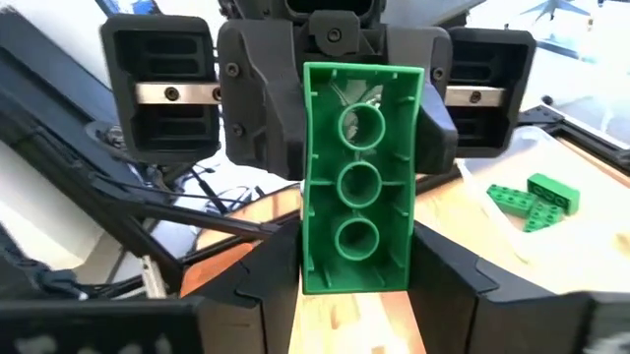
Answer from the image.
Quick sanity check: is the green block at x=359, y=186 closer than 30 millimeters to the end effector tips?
Yes.
